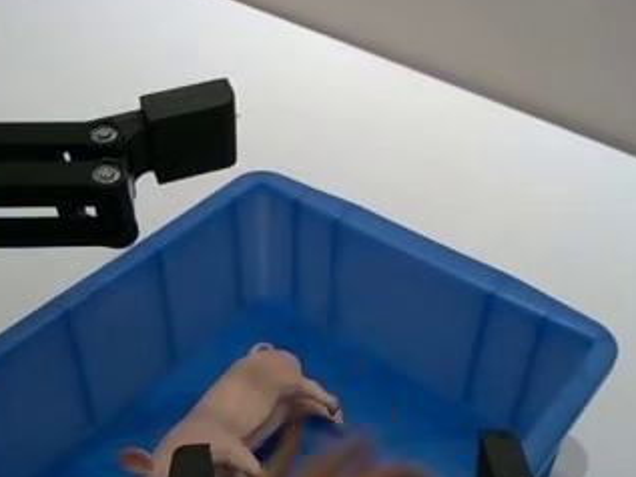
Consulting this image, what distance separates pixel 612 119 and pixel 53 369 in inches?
15.64

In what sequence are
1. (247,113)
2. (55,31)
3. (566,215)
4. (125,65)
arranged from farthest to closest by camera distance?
(55,31)
(125,65)
(247,113)
(566,215)

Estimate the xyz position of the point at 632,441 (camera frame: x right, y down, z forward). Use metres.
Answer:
(0.137, 0.088, 0.337)

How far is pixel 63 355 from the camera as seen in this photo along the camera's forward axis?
0.295 meters

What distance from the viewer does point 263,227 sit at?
36.7 cm

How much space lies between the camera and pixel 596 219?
0.461m

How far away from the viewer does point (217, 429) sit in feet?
0.984

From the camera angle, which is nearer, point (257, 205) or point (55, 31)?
point (257, 205)

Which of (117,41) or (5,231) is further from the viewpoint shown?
(117,41)

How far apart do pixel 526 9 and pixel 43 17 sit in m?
0.377

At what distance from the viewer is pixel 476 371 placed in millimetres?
331

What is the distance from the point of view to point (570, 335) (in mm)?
292

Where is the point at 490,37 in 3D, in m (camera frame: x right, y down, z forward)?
(0.121, -0.141, 0.558)

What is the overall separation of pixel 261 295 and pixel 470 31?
0.285 metres

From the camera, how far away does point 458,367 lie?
336mm

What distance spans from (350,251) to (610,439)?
5.50 inches

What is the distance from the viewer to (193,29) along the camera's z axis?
0.633 meters

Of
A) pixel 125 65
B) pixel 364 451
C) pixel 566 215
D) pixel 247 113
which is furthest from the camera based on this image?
pixel 125 65

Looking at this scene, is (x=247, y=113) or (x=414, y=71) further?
(x=414, y=71)

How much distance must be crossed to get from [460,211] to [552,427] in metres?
0.222

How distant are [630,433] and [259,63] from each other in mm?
377

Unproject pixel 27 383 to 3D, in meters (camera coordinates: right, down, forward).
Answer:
(-0.106, 0.053, 0.285)

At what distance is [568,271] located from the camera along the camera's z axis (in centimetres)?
42.5
